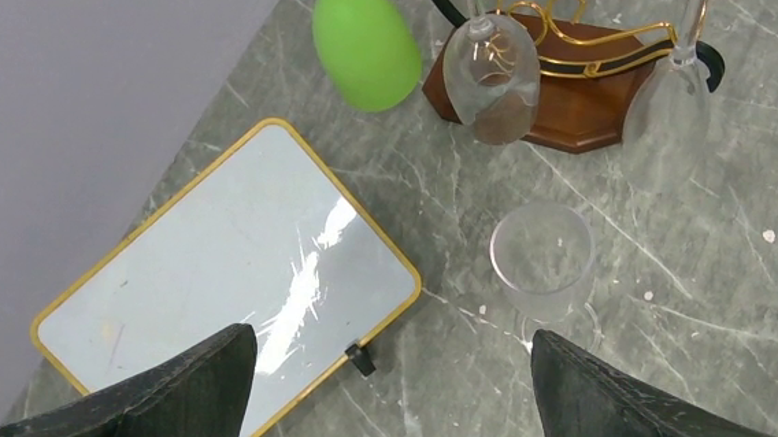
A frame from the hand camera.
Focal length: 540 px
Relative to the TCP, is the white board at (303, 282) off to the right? no
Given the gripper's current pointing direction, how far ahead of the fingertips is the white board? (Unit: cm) 22.4
